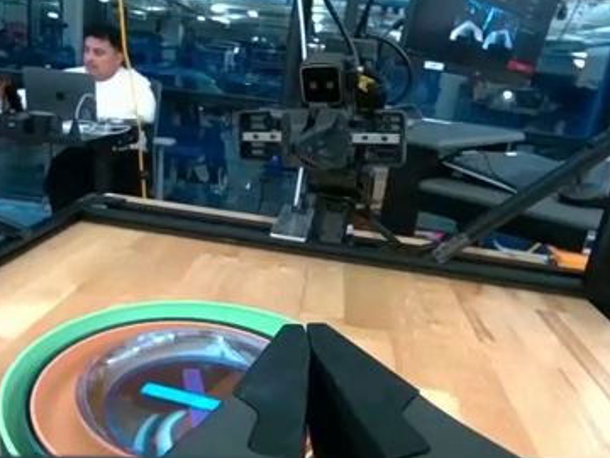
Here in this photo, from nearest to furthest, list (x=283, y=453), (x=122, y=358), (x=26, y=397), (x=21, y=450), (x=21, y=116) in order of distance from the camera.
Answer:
(x=283, y=453) → (x=21, y=450) → (x=26, y=397) → (x=122, y=358) → (x=21, y=116)

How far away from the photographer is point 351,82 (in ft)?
1.988

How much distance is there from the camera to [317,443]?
0.088m

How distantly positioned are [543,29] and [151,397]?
117.9cm

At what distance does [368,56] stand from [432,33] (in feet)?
1.320

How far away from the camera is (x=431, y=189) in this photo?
42.41 inches

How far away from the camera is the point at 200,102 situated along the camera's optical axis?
329.3cm

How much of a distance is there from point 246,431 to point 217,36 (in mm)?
3410

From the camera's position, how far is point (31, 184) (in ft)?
11.541

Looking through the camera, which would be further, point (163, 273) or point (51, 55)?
point (51, 55)

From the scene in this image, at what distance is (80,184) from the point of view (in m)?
2.427

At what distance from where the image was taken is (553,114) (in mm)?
3191

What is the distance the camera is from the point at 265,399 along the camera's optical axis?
0.234ft

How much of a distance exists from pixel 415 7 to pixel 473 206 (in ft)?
1.163

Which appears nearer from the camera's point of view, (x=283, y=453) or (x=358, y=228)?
(x=283, y=453)

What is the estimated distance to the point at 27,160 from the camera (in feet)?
11.460

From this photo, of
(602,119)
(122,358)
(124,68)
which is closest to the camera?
(122,358)

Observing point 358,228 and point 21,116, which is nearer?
point 358,228

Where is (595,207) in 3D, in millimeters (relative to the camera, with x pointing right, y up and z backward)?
(482, 34, -967)

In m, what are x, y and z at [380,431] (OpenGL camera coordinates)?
(0.009, -0.024, -0.065)

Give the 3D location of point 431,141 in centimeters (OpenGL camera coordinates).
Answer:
(24.1, 16.9, -110.4)

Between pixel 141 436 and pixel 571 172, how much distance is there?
0.625 metres

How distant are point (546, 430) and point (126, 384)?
32.0cm
